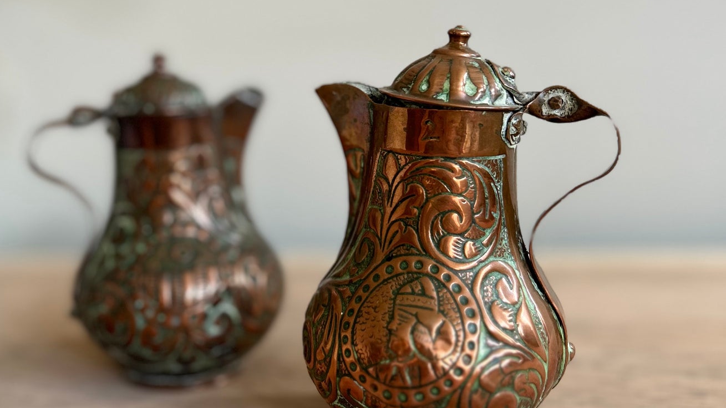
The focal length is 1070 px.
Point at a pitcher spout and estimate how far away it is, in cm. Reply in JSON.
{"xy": [351, 133], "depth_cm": 33.1}
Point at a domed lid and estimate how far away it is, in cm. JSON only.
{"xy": [458, 78], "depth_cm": 30.5}
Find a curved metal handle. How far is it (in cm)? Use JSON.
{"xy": [564, 112], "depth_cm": 31.0}
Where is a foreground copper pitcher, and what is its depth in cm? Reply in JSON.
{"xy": [437, 266], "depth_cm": 30.7}
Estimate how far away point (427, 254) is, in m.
0.31
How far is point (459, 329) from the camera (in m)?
0.30
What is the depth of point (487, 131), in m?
0.31
